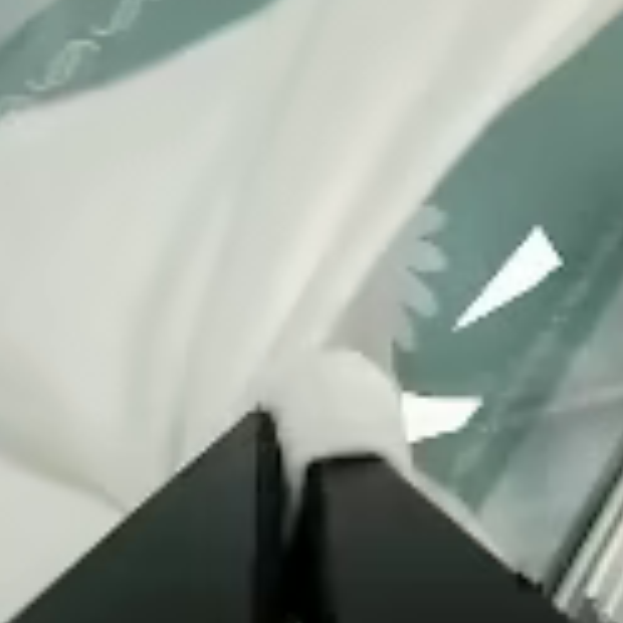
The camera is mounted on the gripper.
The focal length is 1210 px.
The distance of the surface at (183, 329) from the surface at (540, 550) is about 7.6 inches.
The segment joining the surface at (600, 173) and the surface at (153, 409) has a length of 10.4 inches.
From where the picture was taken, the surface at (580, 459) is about 21.0 inches away.
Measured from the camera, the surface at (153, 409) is 16.2 inches away.
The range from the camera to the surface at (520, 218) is 20.9 inches.
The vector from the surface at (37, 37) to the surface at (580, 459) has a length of 11.5 inches.
